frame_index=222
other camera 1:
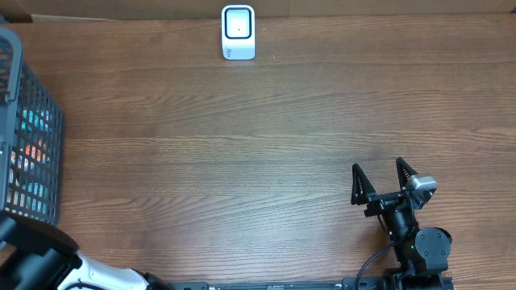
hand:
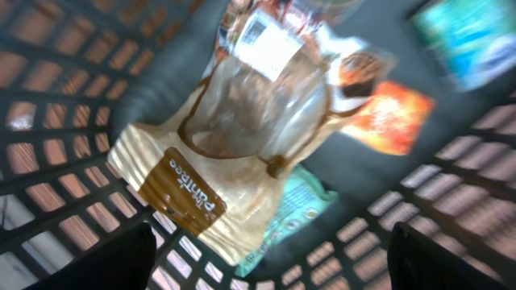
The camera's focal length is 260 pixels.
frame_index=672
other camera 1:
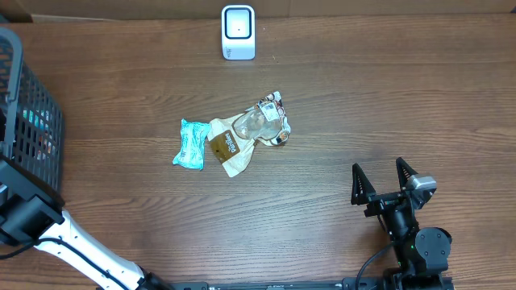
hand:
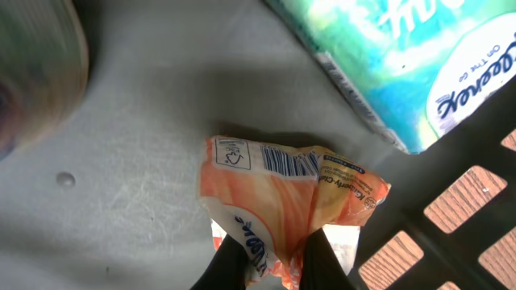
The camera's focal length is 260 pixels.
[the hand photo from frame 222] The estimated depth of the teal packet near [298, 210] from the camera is 23.4 centimeters.
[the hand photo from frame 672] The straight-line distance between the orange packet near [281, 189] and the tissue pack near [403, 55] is 4.9 centimeters.
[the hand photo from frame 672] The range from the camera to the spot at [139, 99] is 9.0 centimeters.
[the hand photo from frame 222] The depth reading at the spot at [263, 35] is 20.6 centimeters.
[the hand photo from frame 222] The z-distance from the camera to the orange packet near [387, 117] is 21.3 centimeters.
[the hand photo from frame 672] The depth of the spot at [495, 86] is 7.4 centimeters.
